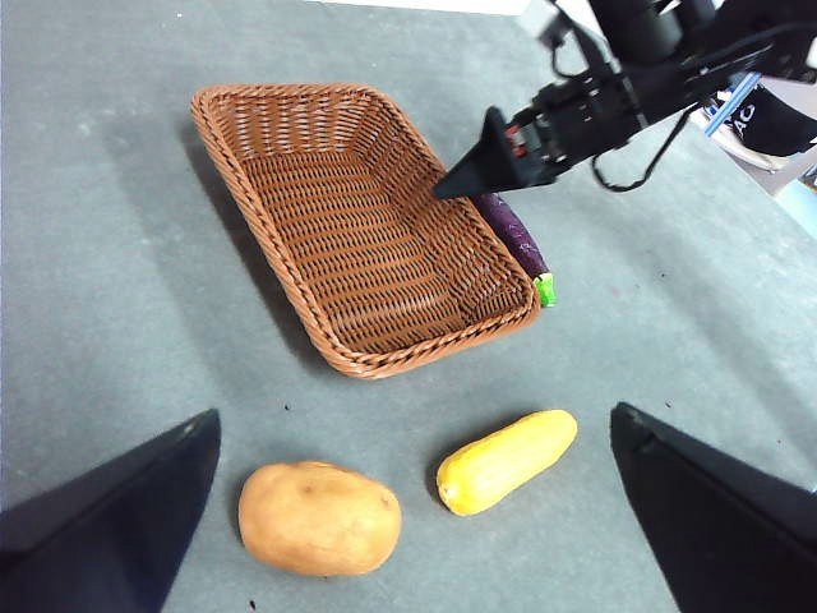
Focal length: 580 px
Viewing the camera frame correctly, on which side of the gripper is the potato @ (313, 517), right or left?
Answer:
left
Suppose a hand presses on the camera-view right side of the potato and shoves it sideways; will the potato go toward the gripper or away from the gripper?
Answer:
away from the gripper
